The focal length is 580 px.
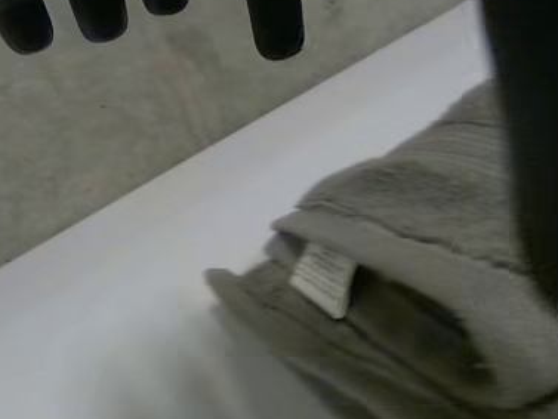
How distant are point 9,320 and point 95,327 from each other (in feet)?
0.312

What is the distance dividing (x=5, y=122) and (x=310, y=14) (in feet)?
1.133

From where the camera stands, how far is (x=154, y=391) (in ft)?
1.058

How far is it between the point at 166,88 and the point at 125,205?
129 mm

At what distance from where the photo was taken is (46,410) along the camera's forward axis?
1.111 ft

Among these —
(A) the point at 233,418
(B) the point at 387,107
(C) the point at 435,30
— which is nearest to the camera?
(A) the point at 233,418

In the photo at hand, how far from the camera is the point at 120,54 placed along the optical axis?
0.564 metres

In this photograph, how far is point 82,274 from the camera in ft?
1.528

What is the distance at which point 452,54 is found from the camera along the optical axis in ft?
2.027

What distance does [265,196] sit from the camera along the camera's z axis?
1.544 feet

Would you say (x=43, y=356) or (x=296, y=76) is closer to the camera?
(x=43, y=356)

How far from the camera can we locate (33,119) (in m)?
0.534

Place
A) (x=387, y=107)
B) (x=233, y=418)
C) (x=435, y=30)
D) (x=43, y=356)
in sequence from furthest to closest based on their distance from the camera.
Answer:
(x=435, y=30) → (x=387, y=107) → (x=43, y=356) → (x=233, y=418)

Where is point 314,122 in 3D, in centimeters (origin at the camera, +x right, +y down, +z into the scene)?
(3.5, -8.7, 57.8)

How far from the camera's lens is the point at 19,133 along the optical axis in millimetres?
531

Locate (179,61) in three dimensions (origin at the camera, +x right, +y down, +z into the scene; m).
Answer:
(-0.102, -0.153, 0.594)

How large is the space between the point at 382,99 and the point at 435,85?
52 mm

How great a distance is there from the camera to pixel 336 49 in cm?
68.2

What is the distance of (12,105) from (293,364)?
0.378 metres

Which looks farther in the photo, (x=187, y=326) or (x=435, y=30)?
(x=435, y=30)

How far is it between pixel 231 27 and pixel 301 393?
1.439ft

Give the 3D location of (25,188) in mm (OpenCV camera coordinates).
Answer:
(-237, -20, 540)

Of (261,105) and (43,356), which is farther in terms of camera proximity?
(261,105)
